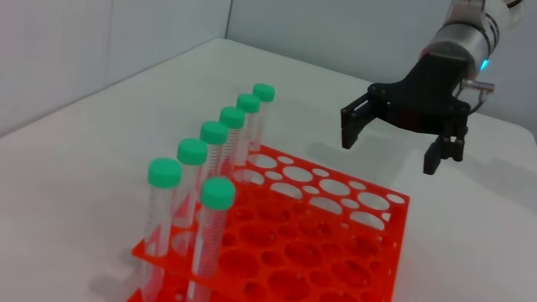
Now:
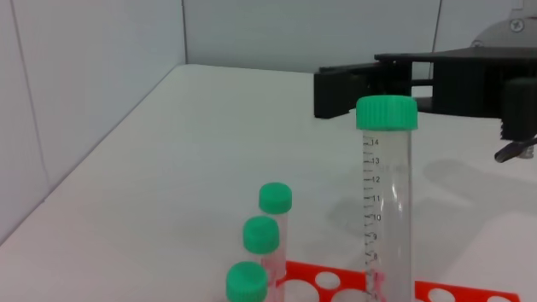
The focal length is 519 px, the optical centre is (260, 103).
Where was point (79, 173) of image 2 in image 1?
[128, 83]
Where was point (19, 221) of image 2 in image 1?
[82, 97]
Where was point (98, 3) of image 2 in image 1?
out of view
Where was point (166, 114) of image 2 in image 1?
[200, 66]
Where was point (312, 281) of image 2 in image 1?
[275, 158]
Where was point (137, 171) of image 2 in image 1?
[170, 92]
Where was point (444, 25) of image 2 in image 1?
hidden
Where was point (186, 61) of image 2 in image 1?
[225, 36]
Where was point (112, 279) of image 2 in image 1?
[140, 142]
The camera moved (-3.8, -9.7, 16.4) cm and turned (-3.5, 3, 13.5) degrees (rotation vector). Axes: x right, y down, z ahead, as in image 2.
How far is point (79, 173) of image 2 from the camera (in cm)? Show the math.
Same point in image 1: (128, 83)
Lens distortion: small
Without the rotation = (128, 83) rotated by (3.5, -3, -13.5) degrees = (94, 86)
Shift in y = 86 - 173 = -87 px
Pixels from centre = 86 - 103 = -17 px
Depth = (focal length * move down - pixels from centre * move ahead) / shift = (519 * (-9.7) - (-17) * 16.4) / (-87) = (-5034.3 - (-278.8)) / (-87) = -4755.5 / (-87) = 54.7 cm
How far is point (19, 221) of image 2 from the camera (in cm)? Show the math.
Same point in image 1: (82, 97)
Lens distortion: small
Without the rotation = (82, 97) rotated by (3.5, -3, -13.5) degrees = (51, 111)
Shift in y = 111 - 221 = -110 px
Pixels from centre = 111 - 103 = 8 px
Depth = (focal length * move down - pixels from centre * move ahead) / shift = (519 * (-9.7) - 8 * 16.4) / (-110) = (-5034.3 - 131.2) / (-110) = -5165.5 / (-110) = 47.0 cm
